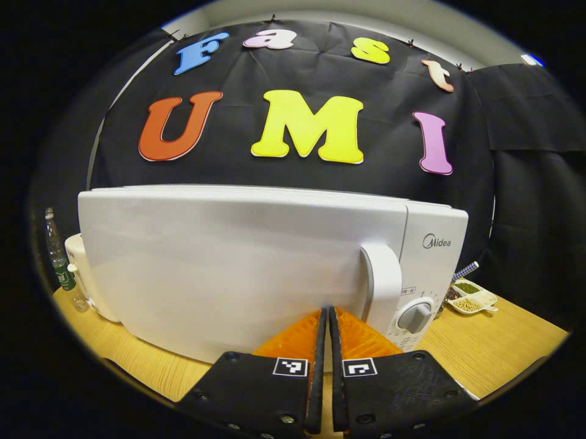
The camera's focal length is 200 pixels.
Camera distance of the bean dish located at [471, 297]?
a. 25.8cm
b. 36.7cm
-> a.
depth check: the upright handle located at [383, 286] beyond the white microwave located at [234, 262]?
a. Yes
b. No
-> b.
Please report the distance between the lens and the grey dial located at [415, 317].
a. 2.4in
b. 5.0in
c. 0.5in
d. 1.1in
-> b.
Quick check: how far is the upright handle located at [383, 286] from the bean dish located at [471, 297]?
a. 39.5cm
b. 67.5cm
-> a.
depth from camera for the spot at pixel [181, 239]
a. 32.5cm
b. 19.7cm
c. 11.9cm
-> c.
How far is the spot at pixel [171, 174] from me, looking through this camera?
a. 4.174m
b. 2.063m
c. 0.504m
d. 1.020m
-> c.
